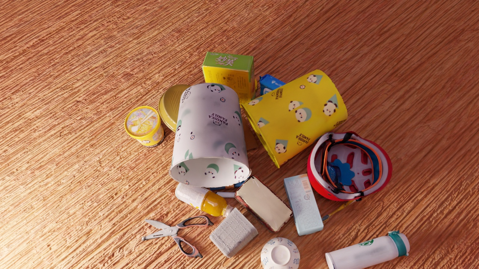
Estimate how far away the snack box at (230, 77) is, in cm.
116.6
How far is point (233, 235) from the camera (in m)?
0.954
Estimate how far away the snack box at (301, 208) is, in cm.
103.7
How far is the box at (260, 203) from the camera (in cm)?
101.7
